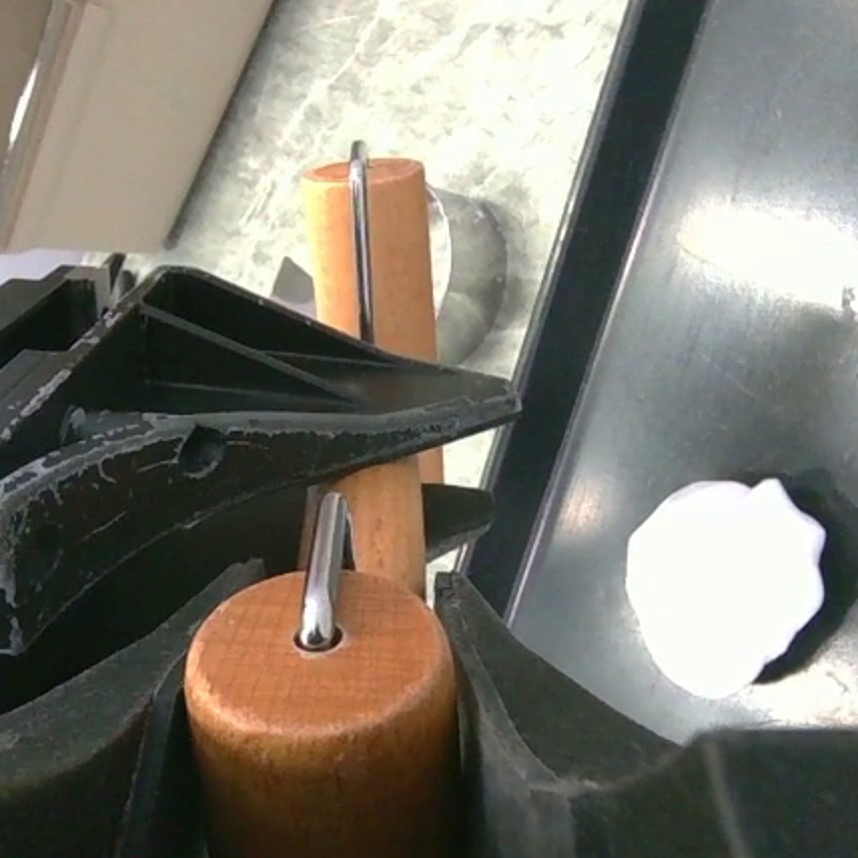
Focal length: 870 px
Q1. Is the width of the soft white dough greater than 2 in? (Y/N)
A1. Y

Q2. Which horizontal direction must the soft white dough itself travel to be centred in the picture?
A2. left

